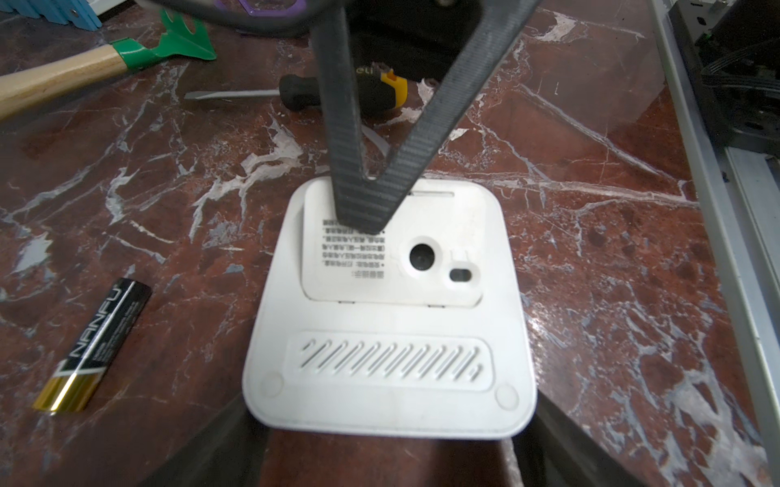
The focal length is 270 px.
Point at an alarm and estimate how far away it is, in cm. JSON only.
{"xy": [388, 329], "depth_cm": 8.0}
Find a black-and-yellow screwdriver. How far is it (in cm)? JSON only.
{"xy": [375, 93], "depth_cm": 18.1}
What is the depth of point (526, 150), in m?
0.182
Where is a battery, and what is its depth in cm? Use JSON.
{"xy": [95, 349], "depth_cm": 10.8}
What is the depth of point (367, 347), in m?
0.077
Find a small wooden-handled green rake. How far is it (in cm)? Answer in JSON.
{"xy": [85, 68], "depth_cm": 19.6}
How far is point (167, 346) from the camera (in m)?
0.120
